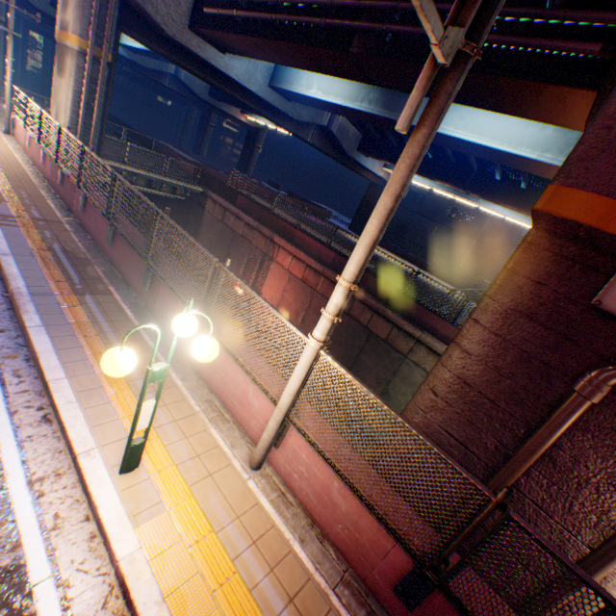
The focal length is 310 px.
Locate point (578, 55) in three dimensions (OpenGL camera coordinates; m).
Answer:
(5.56, 5.18, -6.32)

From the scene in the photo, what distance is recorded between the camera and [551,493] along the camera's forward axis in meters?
3.81

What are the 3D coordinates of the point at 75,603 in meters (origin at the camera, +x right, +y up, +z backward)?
(-2.16, -2.74, -2.86)

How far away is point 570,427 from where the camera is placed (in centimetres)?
368

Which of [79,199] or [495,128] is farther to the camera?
[495,128]

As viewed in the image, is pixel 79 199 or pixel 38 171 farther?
pixel 38 171

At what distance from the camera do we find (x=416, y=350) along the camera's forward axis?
13.8 metres

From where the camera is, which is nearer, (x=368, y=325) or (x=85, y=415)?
(x=85, y=415)

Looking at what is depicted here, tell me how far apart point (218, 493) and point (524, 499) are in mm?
3981

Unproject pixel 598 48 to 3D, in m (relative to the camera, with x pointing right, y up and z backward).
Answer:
(5.72, 5.12, -6.07)

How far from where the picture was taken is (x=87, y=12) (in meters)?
12.9

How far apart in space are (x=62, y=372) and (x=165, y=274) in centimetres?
262

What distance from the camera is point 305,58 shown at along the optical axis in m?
12.0

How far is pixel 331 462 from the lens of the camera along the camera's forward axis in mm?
3811

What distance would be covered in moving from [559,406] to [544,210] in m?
2.33

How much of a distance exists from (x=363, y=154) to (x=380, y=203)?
2973cm

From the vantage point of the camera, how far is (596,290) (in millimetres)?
3484

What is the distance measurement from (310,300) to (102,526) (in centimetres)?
1459

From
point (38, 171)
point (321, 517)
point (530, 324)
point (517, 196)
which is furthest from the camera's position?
point (517, 196)

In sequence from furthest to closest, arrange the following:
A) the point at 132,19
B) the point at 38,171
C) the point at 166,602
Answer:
the point at 132,19 → the point at 38,171 → the point at 166,602

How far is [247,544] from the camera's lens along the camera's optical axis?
3.69 metres

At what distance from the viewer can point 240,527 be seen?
12.5ft

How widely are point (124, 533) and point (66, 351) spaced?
3.15 m
